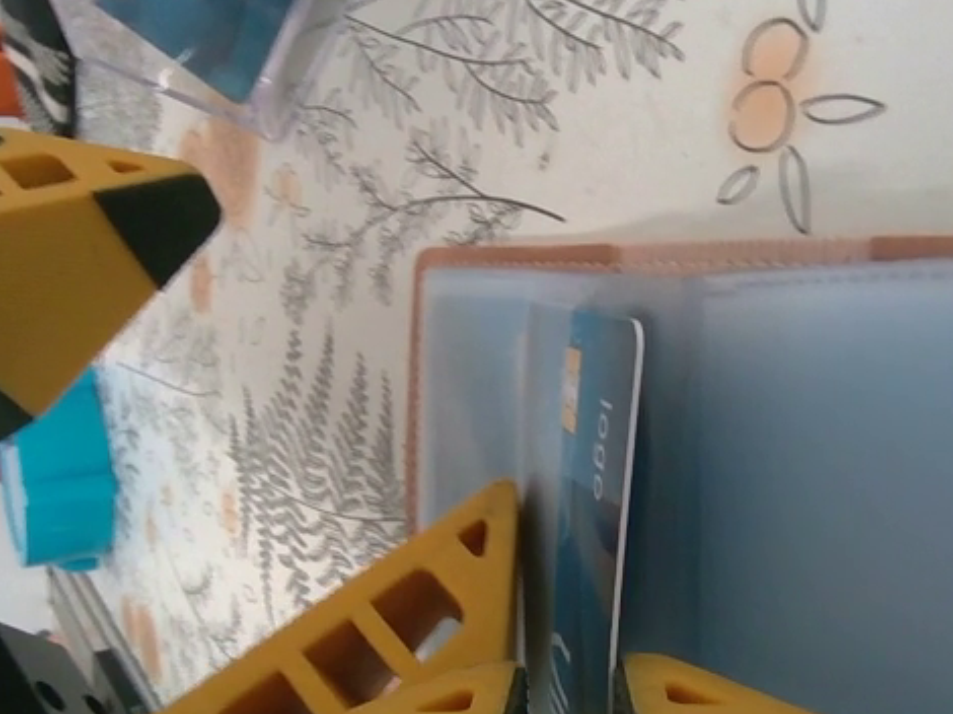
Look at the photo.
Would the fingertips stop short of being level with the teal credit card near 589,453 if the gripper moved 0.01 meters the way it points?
Yep
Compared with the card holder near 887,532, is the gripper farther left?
Yep
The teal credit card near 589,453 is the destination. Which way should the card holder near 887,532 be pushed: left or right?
Left
